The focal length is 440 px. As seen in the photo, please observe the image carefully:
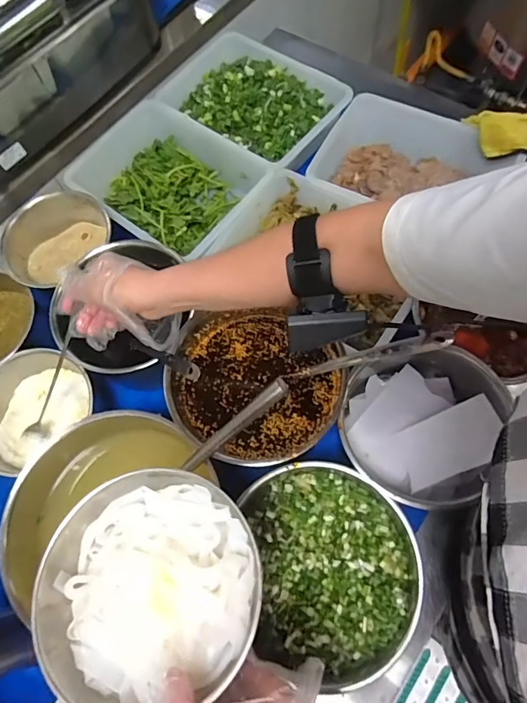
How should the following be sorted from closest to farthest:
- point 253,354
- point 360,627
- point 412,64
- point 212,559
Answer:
point 212,559 → point 360,627 → point 253,354 → point 412,64

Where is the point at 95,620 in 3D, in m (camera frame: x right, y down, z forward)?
(-0.119, 0.190, 0.309)

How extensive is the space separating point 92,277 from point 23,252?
0.951 ft

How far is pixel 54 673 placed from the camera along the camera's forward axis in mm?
287

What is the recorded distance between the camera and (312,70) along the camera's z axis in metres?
0.81

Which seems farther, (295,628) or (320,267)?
(295,628)

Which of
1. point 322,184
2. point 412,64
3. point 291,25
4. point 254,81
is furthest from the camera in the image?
point 412,64

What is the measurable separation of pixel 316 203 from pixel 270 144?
0.13 m

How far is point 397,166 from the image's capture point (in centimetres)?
70.3

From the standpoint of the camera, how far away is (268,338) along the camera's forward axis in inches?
20.76

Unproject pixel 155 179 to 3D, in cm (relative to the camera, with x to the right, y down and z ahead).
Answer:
(-16.6, -26.4, 67.0)

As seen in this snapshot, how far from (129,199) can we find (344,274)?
44.0 centimetres

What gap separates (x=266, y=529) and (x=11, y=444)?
33.8 cm

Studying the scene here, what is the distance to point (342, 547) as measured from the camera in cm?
46.7

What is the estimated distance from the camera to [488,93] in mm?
1510

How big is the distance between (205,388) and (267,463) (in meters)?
0.13

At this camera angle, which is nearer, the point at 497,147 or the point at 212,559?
the point at 212,559

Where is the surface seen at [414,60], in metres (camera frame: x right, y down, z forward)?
(0.552, -1.067, 1.601)

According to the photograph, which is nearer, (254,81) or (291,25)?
(254,81)

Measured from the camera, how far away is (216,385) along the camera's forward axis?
0.51 m

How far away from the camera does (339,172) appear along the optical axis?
703 mm

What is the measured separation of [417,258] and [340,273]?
73 millimetres

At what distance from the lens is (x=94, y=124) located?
781 millimetres
